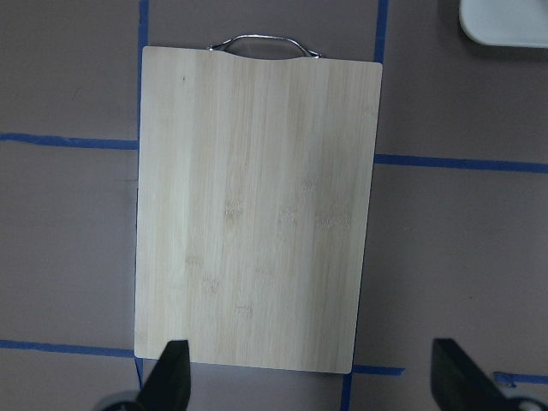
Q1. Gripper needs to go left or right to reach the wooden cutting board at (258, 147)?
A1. left

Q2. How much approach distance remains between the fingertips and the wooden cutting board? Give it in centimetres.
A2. 26.2

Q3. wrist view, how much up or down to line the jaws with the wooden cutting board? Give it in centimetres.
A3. up: 9.0

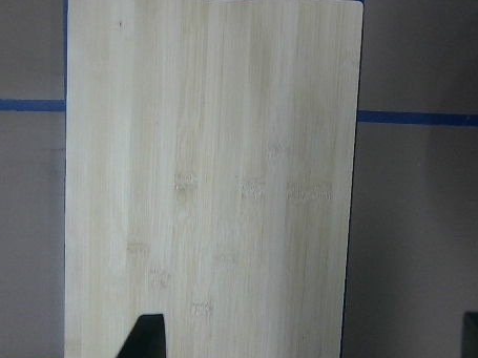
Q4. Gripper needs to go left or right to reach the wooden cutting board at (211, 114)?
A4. left

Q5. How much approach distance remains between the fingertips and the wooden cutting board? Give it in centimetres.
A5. 25.8

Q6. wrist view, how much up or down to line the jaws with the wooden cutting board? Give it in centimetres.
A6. up: 5.9

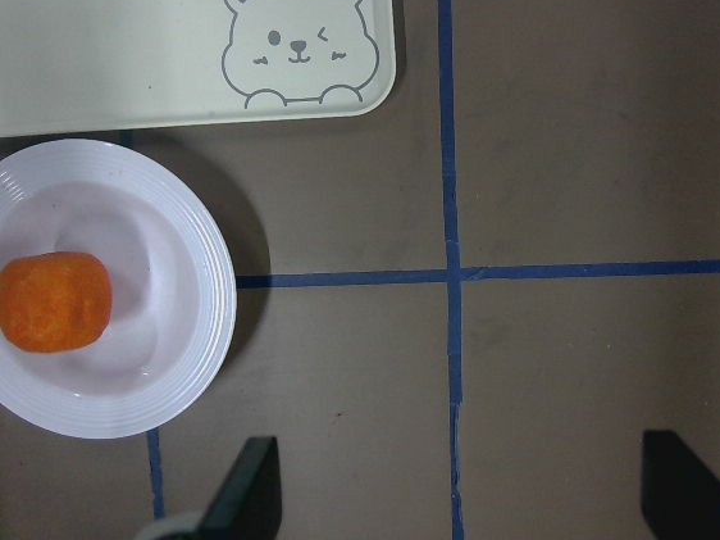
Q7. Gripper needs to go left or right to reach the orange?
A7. left

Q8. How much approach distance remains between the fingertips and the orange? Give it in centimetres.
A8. 23.6

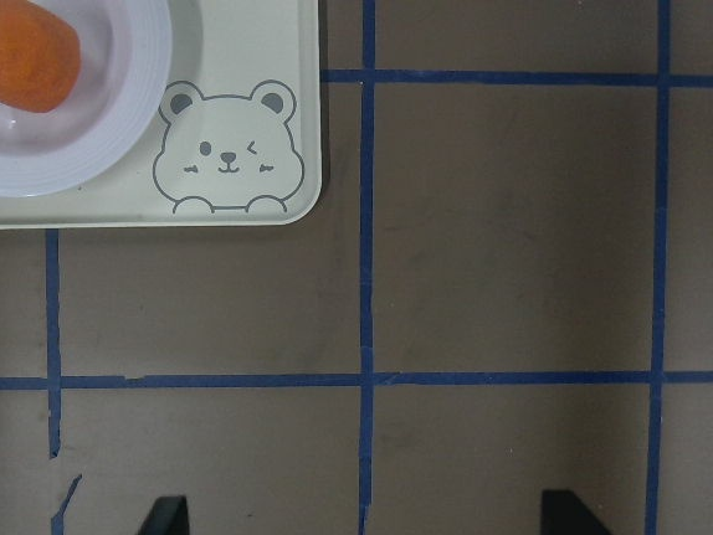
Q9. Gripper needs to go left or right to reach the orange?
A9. left

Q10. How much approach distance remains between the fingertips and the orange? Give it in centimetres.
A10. 25.6

